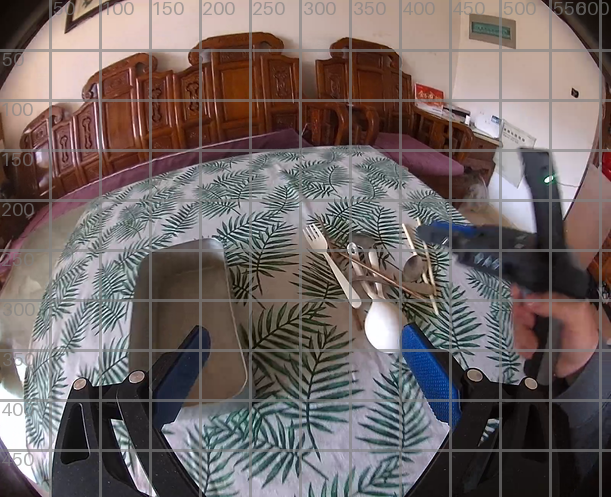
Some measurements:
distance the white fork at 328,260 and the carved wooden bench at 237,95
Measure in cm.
Roughly 117.3 cm
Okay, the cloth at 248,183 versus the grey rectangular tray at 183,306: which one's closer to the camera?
The grey rectangular tray
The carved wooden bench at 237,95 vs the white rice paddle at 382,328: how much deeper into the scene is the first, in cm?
Roughly 75.9 cm
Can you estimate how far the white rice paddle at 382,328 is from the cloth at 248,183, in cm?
Roughly 42.2 cm
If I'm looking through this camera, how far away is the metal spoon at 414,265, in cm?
Roughly 32.7 cm
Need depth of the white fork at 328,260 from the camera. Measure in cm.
Roughly 33.1 cm
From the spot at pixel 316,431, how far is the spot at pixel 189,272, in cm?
Roughly 26.3 cm
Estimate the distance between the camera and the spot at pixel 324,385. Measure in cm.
Roughly 21.8 cm
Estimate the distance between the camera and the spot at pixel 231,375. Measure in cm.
Roughly 22.1 cm
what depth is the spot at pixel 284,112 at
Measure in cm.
Roughly 111.9 cm
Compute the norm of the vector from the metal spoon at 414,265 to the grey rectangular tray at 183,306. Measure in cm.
Roughly 33.2 cm
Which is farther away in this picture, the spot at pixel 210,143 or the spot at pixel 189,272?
The spot at pixel 210,143
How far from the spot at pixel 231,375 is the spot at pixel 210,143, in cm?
Roughly 123.3 cm
